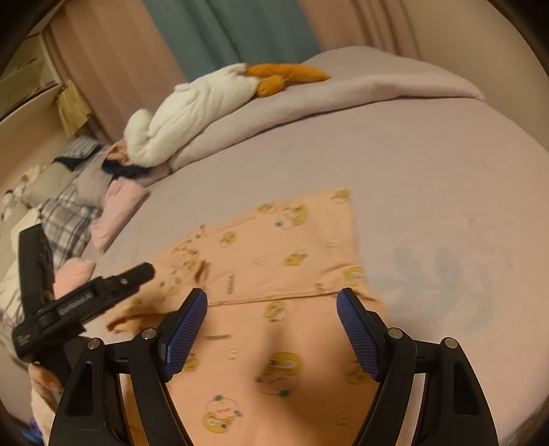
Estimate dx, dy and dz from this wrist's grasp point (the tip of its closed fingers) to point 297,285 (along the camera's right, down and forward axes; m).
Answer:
(0.024, 0.017, 0.091)

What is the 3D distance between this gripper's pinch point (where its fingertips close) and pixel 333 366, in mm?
96

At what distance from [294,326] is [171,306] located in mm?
185

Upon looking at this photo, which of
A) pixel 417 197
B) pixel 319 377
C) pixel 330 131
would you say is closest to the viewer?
pixel 319 377

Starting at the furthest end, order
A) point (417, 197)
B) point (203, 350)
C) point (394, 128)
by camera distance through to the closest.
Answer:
point (394, 128) → point (417, 197) → point (203, 350)

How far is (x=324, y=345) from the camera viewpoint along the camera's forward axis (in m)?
0.170

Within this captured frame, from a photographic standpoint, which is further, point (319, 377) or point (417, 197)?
point (417, 197)

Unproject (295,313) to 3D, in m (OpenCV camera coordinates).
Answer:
(0.022, 0.077, 0.202)

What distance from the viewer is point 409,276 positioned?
17.9 centimetres

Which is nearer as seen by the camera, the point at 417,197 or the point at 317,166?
the point at 417,197

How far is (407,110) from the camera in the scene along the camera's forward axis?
37.1 centimetres

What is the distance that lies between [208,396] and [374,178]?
13.89 inches

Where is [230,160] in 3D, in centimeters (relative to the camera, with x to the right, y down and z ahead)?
(-11.2, -19.2, 50.7)

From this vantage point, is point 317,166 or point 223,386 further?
point 317,166

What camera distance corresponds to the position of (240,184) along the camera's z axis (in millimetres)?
411

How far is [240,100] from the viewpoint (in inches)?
24.06

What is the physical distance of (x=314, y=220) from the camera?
26.9 cm

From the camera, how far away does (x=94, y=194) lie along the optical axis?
27.02 inches

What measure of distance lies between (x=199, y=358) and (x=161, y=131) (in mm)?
619

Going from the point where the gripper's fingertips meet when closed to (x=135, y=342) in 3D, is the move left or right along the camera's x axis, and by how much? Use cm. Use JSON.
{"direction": "left", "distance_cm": 5.6}

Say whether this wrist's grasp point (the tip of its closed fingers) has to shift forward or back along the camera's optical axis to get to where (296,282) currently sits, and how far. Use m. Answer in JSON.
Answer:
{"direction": "forward", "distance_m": 0.093}

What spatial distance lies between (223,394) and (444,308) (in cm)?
23.2

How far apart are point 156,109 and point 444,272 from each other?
162.7 centimetres

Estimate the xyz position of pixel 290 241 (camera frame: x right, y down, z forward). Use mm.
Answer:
(20, 7, 266)

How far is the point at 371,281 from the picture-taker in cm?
19.4

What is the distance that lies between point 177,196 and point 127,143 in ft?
1.071

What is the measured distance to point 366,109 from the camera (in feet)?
1.431
